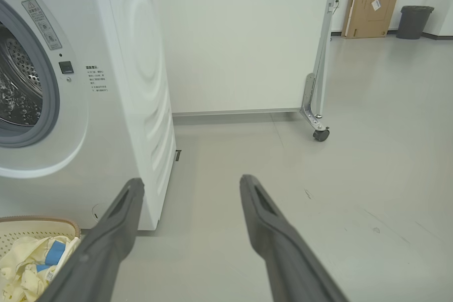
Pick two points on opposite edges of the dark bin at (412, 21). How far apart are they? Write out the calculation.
Actual size ≈ 24.0 cm
Edge pixels: (400, 19), (425, 24)
Size in the image = sqrt((425 - 400)^2 + (24 - 19)^2) = 25 px
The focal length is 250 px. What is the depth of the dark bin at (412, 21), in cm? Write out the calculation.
Distance from the camera = focal length * actual size / size in the image = 250 * 24.0 / 25 = 240.0 cm
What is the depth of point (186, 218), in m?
0.742
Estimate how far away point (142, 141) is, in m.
0.571
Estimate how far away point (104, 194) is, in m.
0.606
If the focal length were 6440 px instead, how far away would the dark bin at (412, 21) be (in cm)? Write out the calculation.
Distance from the camera = focal length * actual size / size in the image = 6440 * 24.0 / 25 = 6182.4 cm
